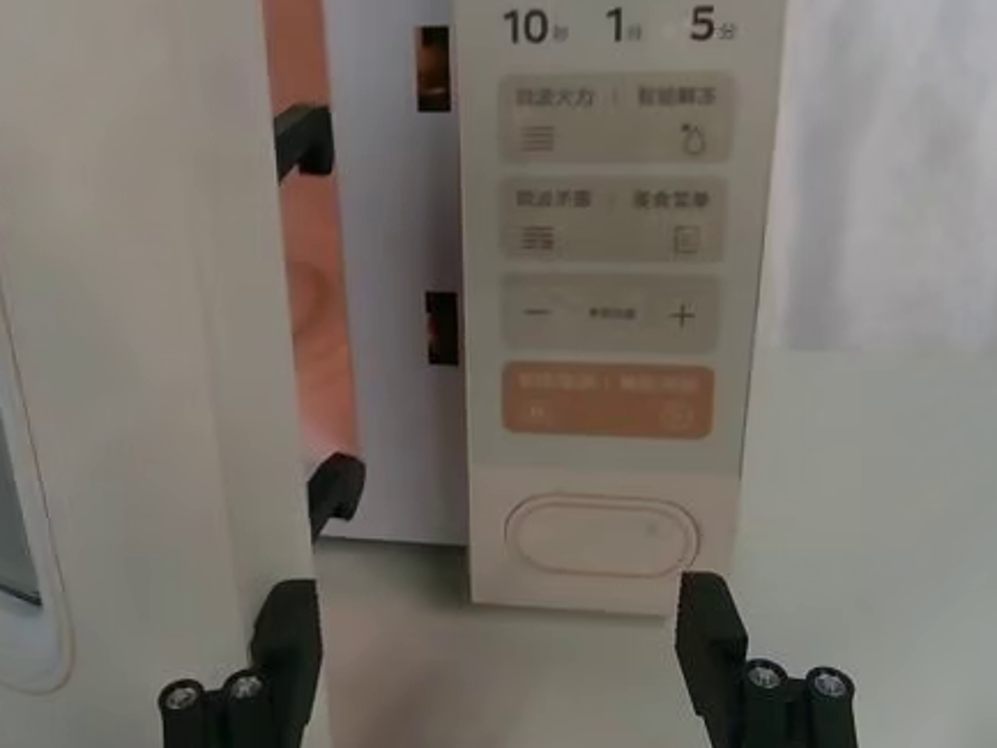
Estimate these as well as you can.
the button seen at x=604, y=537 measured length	5.8 cm
